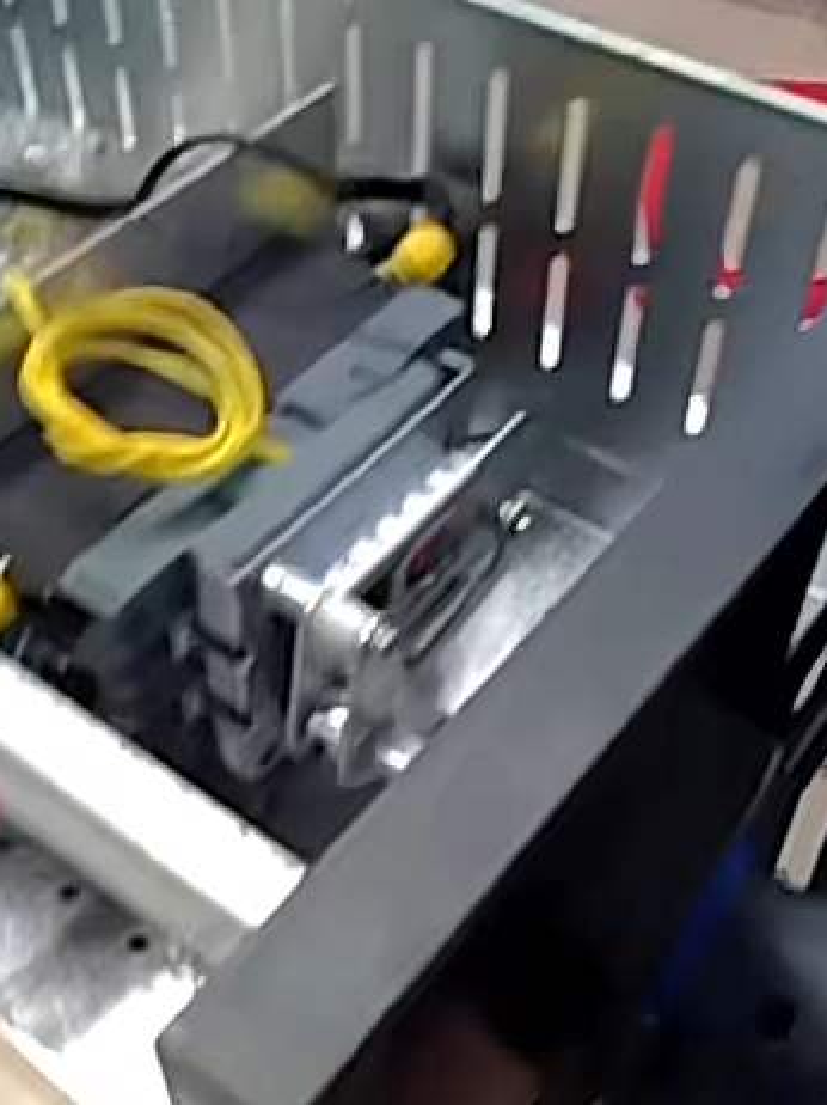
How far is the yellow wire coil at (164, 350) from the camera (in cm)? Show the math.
Endpoints: (17, 379), (266, 381)
Real span ≈ 5.6 cm
Span in pixels = √((266 − 17)² + (381 − 379)²) = 249 px
Focal length ≈ 1470 px
Depth = focal length × real span / span in pixels = 1470 × 5.6 / 249 = 33.1 cm
